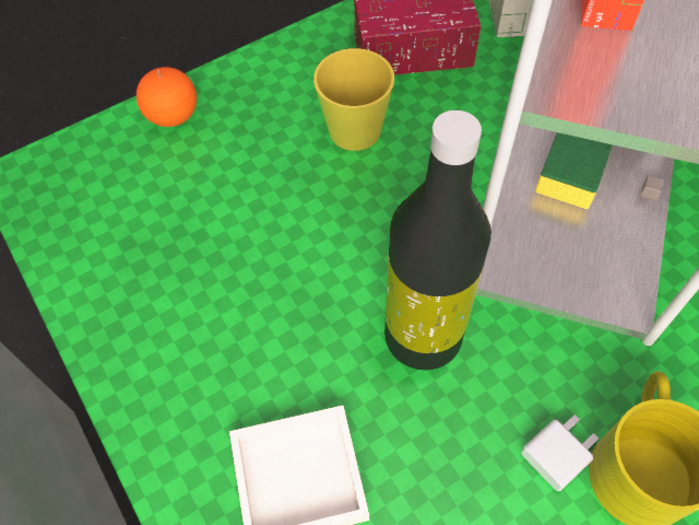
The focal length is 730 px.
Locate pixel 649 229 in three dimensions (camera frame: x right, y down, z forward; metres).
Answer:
(0.308, -0.034, 0.753)

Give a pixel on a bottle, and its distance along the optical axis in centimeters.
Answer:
[437, 251], 52.2 centimeters

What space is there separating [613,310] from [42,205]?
0.606 meters

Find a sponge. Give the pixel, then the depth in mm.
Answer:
(573, 170), 749 mm

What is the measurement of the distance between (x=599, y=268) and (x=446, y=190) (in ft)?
1.027

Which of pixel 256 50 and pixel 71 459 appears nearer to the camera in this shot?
pixel 256 50

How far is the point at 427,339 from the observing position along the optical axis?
0.633 m

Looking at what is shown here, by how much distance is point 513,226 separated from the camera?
75.7 cm

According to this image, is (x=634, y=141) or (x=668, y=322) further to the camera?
(x=668, y=322)

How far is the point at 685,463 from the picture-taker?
63.8 centimetres

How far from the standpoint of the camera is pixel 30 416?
1.022 m

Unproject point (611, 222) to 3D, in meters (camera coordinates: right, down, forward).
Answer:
(0.270, -0.041, 0.758)

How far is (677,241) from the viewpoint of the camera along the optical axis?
0.760 meters

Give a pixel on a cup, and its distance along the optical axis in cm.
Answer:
(354, 88), 82.8 cm

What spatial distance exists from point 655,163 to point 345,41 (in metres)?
0.396

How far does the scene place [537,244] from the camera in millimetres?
746

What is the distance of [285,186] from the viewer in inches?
31.68

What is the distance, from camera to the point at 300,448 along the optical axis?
65.5 cm

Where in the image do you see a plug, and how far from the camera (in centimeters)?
(558, 453), 63.0 centimeters

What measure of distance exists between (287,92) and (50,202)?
0.974 ft

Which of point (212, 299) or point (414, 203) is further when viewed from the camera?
point (212, 299)
